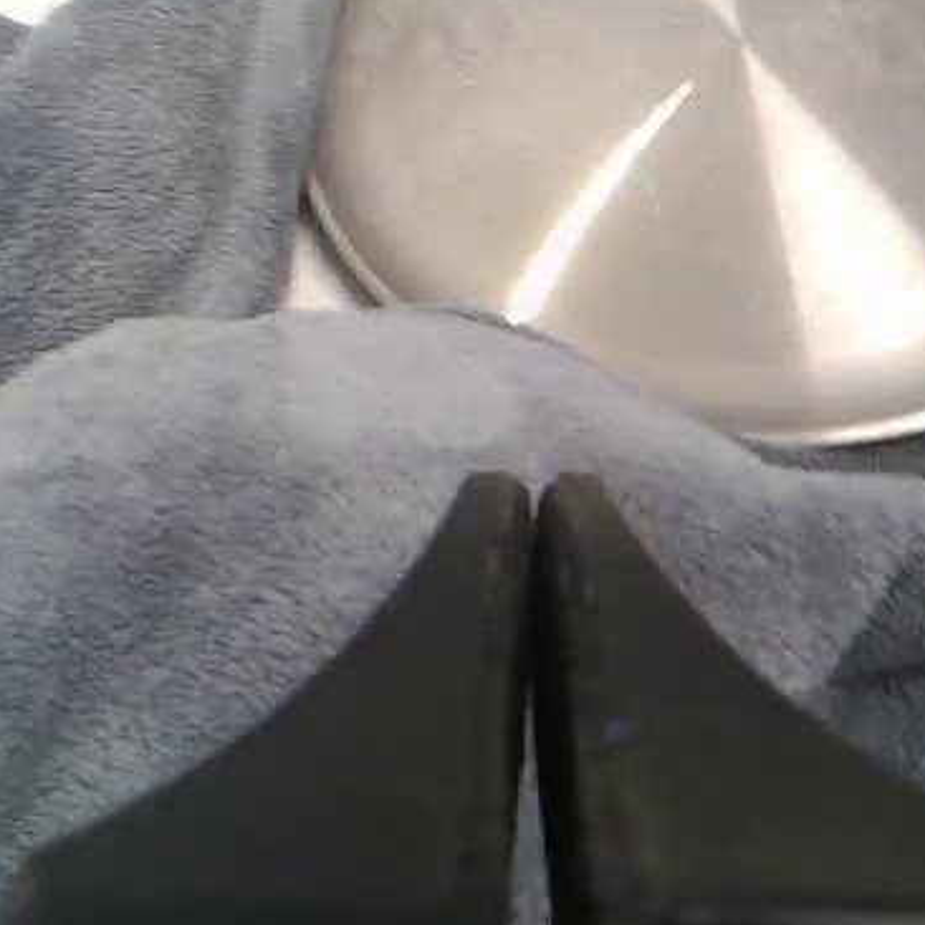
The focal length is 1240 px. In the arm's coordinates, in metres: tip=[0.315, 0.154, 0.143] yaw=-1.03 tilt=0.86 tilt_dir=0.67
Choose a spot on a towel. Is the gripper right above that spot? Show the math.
Towel: at (92, 231)
Spot straight below the gripper: (624, 803)
Error right in the image ≈ -0.130 m
Error up in the image ≈ 0.135 m
Image right, in the arm's axes = (cos(yaw), sin(yaw)) = (cos(-1.03), sin(-1.03)) = (0.515, -0.857)
Image up, in the arm's axes = (-sin(yaw), cos(yaw)) = (0.857, 0.515)
Move = error right · image right + error up · image up = -0.130 · (0.515, -0.857) + 0.135 · (0.857, 0.515) = (0.049, 0.181) m
Goal = tip + move = (0.315, 0.154) + (0.049, 0.181) = (0.364, 0.335) m
Distance to move = √(0.049² + 0.181²) = 0.188 m
Lined up (within 0.02 m)? 0.188 ≥ 0.02, so no
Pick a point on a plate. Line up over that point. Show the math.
Plate: at (797, 79)
Spot straight below the gripper: (624, 803)
Error right in the image ≈ 0.056 m
Error up in the image ≈ 0.190 m
Image right, in the arm's axes = (cos(yaw), sin(yaw)) = (cos(-1.03), sin(-1.03)) = (0.515, -0.857)
Image up, in the arm's axes = (-sin(yaw), cos(yaw)) = (0.857, 0.515)
Move = error right · image right + error up · image up = 0.056 · (0.515, -0.857) + 0.190 · (0.857, 0.515) = (0.192, 0.050) m
Goal = tip + move = (0.315, 0.154) + (0.192, 0.050) = (0.507, 0.204) m
Distance to move = √(0.192² + 0.050²) = 0.198 m
Lined up to begin with (within 0.02 m)? 0.198 ≥ 0.02, so no
